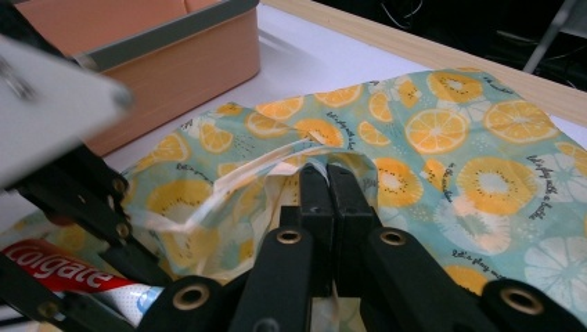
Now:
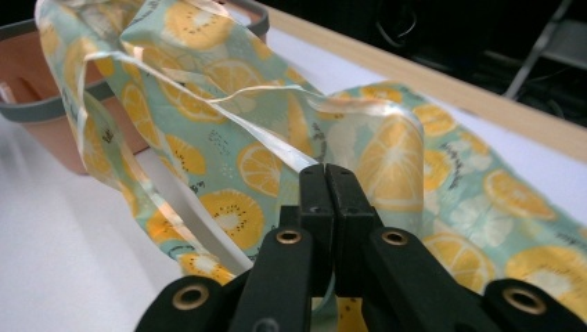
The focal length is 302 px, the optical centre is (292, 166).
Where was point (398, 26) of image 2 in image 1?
[403, 7]
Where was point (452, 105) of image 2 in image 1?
hidden
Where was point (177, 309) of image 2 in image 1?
on the gripper
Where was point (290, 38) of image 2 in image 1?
[287, 16]
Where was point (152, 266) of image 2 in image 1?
hidden
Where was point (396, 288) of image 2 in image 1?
on the gripper
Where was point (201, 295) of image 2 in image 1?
on the gripper
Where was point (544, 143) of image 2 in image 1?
out of view
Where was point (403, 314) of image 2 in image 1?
on the gripper
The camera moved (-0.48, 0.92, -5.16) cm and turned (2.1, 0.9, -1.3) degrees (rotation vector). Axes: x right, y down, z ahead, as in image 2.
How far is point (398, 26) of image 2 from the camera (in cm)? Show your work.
In image 1: (403, 7)
Lens distortion: small
Without the rotation = (403, 7) rotated by (-2.1, -0.9, 1.3) degrees = (399, 24)
Parallax in y = 24 − 26 = -2 px, too small to triangulate
Estimated depth ≈ 160.1 cm
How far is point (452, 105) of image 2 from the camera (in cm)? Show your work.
In image 1: hidden, so can't triangulate
Estimated depth ≈ 37.6 cm
